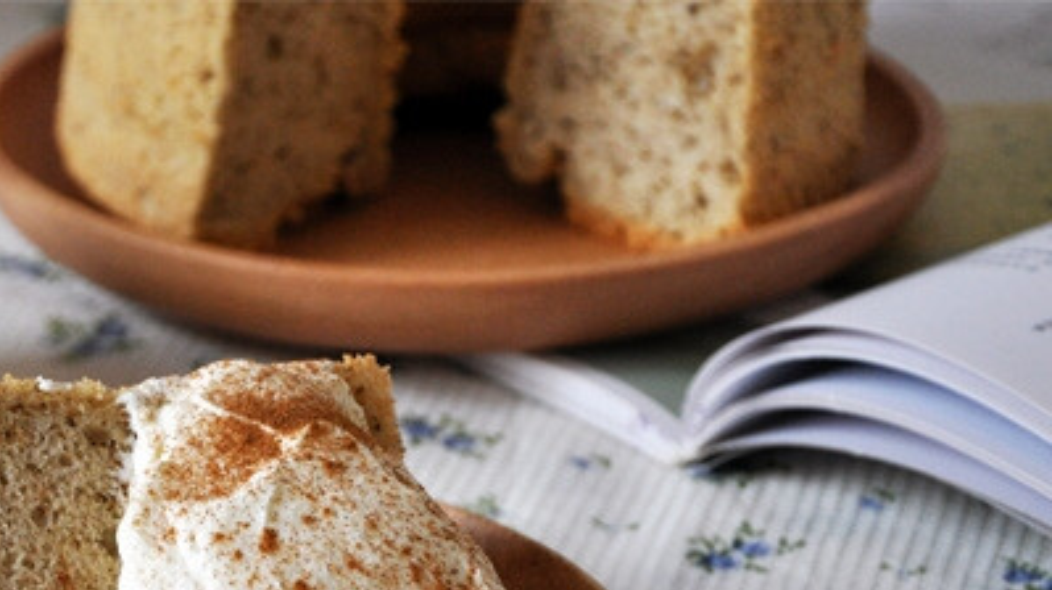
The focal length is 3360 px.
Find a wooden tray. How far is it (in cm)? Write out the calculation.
Location: (441, 241)
Opposite edges: (14, 225), (876, 241)
Size in pixels = √((876 − 14)² + (241 − 225)²) = 862 px
Real size ≈ 19.7 cm
Distance = focal length × real size / size in pixels = 3360 × 19.7 / 862 = 76.8 cm
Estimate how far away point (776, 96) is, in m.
0.76
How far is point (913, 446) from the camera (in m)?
0.69
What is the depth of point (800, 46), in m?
0.76
